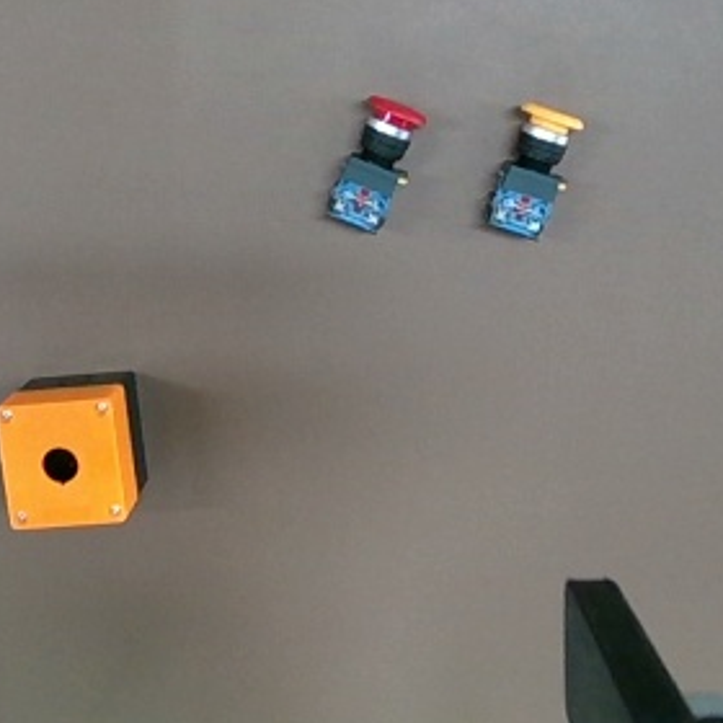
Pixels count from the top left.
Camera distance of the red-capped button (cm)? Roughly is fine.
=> About 60 cm
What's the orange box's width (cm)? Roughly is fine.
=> About 8 cm
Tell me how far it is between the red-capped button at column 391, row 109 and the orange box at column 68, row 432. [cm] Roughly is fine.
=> About 27 cm
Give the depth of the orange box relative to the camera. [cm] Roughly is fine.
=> About 59 cm
